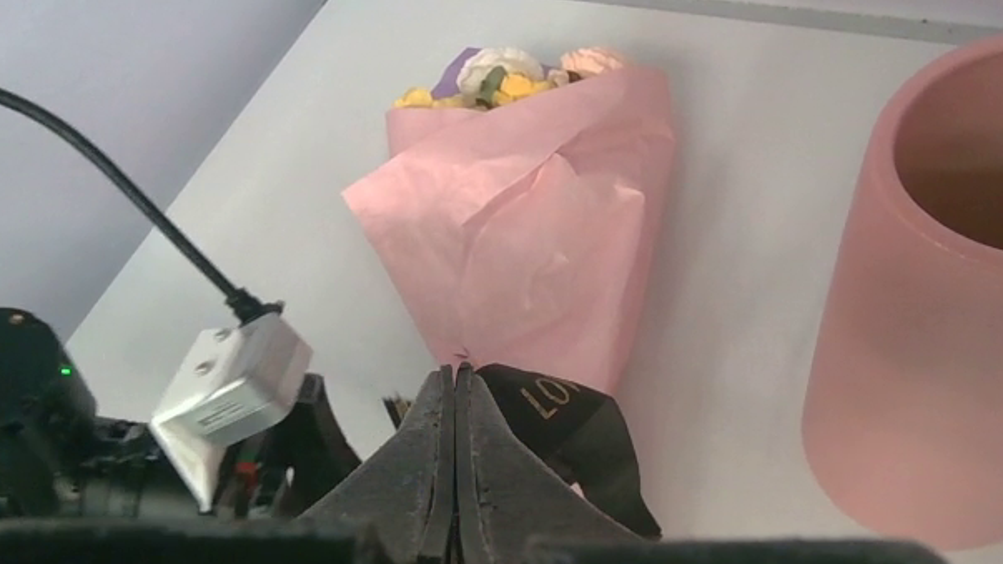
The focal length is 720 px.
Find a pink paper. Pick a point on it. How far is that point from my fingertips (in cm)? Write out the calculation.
Where the fingertips would meet: at (456, 385), depth ≈ 14.9 cm
Pink paper: at (508, 210), depth ≈ 50.3 cm
Ahead = object depth − fingertip depth = 50.3 − 14.9 = 35.4 cm
Right of the fingertips ≈ 3.3 cm
Down from the fingertips ≈ -8.2 cm
Straight-line distance = √(ahead² + right² + down²) = √(35.4² + 3.3² + (-8.2)²) = 36.5 cm
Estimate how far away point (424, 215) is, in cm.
51.0
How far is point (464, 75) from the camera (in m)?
0.574
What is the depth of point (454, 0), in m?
0.776
